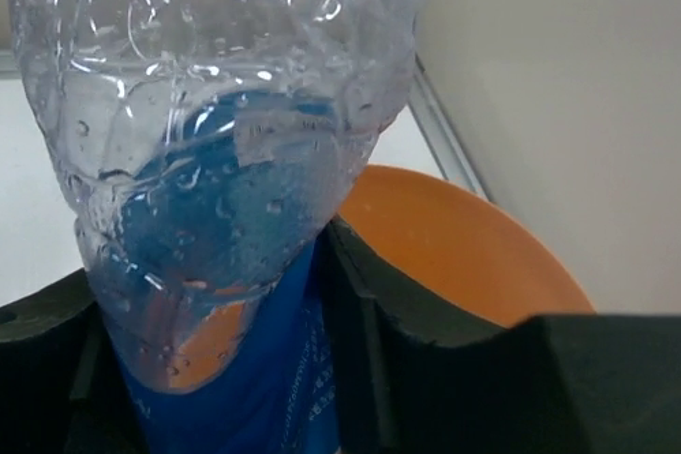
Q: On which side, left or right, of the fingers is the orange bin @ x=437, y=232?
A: Right.
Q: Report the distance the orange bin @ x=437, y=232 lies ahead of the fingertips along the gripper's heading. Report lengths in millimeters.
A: ~101 mm.
